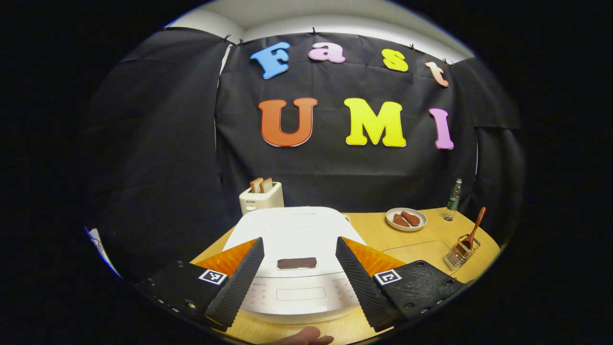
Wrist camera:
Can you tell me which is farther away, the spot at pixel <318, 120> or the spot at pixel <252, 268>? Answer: Looks like the spot at pixel <318, 120>.
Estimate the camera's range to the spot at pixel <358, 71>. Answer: Its depth is about 0.646 m.
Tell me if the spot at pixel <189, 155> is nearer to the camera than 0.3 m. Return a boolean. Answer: false
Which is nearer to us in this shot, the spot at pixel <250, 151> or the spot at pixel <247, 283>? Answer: the spot at pixel <247, 283>
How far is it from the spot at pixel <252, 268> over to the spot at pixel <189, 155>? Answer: Somewhere around 0.759 m.
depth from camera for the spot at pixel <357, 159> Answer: Depth: 0.748 m.
